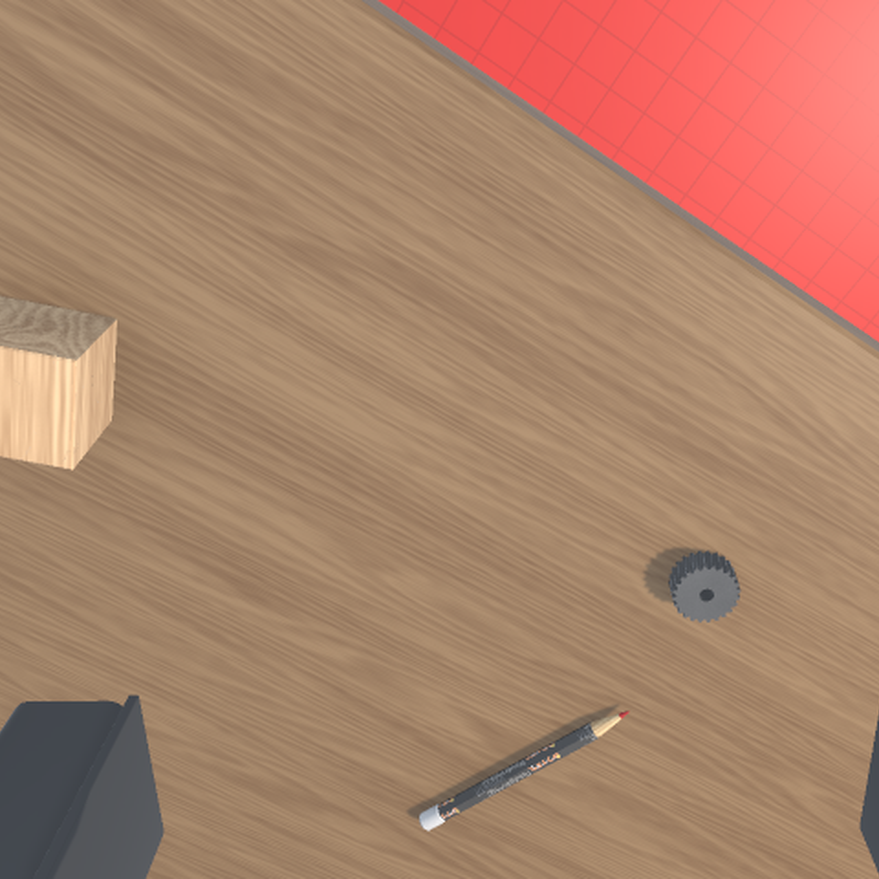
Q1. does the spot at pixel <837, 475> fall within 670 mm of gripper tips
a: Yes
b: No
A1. a

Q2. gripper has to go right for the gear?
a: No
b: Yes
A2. b

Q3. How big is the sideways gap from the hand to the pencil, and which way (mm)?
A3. 4 mm to the right

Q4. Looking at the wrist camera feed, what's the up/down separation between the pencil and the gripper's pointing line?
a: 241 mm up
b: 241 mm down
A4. b

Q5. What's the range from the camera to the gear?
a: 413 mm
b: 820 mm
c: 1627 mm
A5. a

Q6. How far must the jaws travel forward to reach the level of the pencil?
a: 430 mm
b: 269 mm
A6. b

